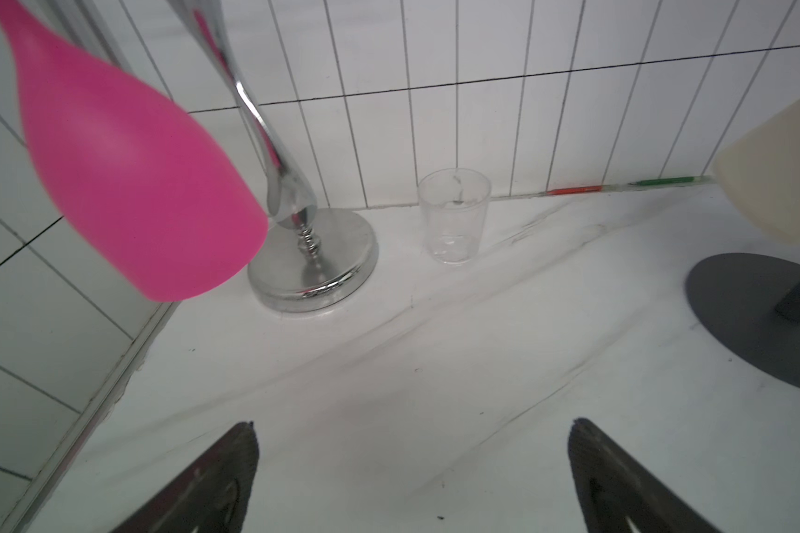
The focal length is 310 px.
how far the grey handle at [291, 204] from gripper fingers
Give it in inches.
That's about 10.7 inches.
